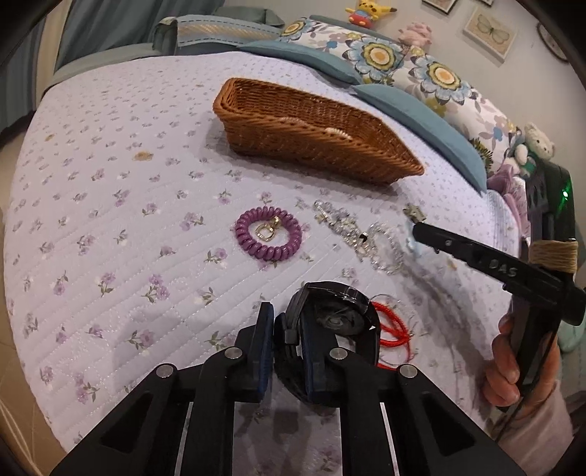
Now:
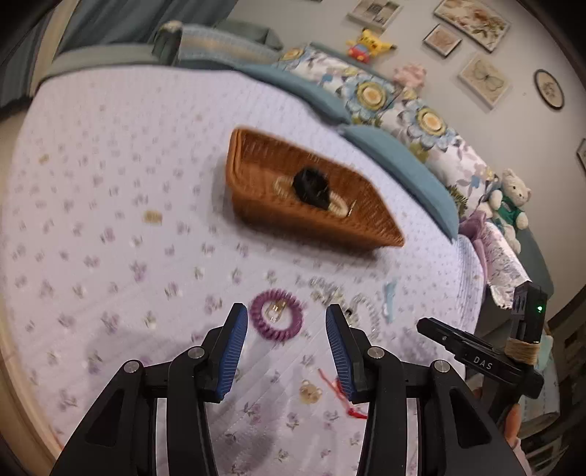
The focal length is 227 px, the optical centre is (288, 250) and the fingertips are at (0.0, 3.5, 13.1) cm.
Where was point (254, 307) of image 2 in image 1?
[240, 223]
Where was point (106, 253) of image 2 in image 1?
[93, 189]
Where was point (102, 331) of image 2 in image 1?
[75, 252]
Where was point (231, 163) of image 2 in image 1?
[220, 97]
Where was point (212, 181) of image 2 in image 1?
[209, 127]
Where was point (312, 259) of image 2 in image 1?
[318, 187]
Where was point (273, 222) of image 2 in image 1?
[271, 148]
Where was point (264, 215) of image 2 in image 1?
[259, 138]
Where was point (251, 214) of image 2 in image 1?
[244, 139]
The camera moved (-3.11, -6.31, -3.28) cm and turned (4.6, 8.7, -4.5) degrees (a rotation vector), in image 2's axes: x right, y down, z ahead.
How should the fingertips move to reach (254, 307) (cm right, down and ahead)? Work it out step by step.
Match in image 1: (240, 223)
Lens distortion: small
With the camera's turn undone = (240, 223) rotated by (-4.6, -8.7, 4.5) degrees = (205, 235)
Disparity in y = 235 − 307 = -72 px
Pixels from centre = 235 − 250 = -15 px
Depth = (focal length × move down − pixels from centre × move ahead) / disparity = (227 × (-6.31) − (-15) × (-3.28)) / (-72) = (-1432.37 − 49.2) / (-72) = -1481.57 / (-72) = 20.6 cm
Right of the camera ≈ -3.1 cm
Down from the camera ≈ 5.4 cm
Offset = (right, down, depth) − fingertips = (-3.1, 5.4, 20.6) − (0.0, 3.5, 13.1) = (-3.1, 1.9, 7.5) cm
Between the fingers? no
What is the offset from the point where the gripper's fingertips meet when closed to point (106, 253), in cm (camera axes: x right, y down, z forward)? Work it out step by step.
Match in image 1: (93, 189)
Lens distortion: too large to triangulate
Depth by eye ≈ 15.3 cm
Right of the camera ≈ -16.2 cm
Down from the camera ≈ 0.3 cm
Offset = (right, down, depth) − fingertips = (-16.2, 0.3, 15.3) − (0.0, 3.5, 13.1) = (-16.2, -3.2, 2.2) cm
Between the fingers? no
